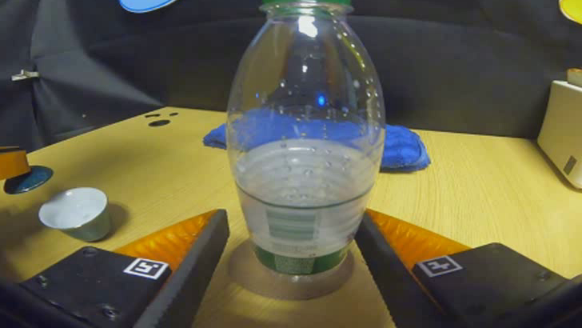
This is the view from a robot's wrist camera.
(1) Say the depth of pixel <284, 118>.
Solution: Estimated at 9.5 cm.
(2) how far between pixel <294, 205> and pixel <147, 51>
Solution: 69.4 cm
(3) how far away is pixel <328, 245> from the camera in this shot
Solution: Its depth is about 12.3 cm.
